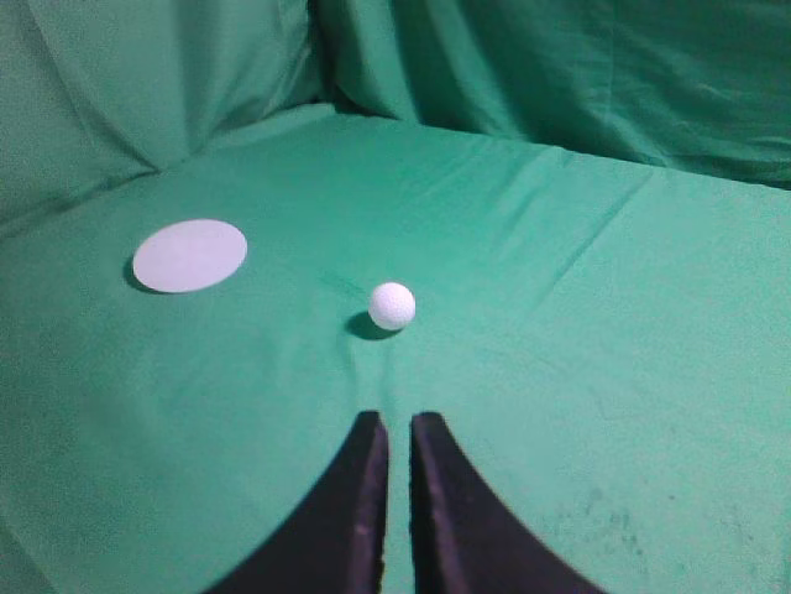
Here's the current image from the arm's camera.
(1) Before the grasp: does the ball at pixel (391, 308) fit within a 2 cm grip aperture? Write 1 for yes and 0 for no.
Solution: 0
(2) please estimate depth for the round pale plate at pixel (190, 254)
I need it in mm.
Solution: 662 mm
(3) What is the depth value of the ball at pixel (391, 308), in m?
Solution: 0.503 m
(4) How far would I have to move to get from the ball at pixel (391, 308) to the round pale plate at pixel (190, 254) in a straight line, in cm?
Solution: 27.6 cm
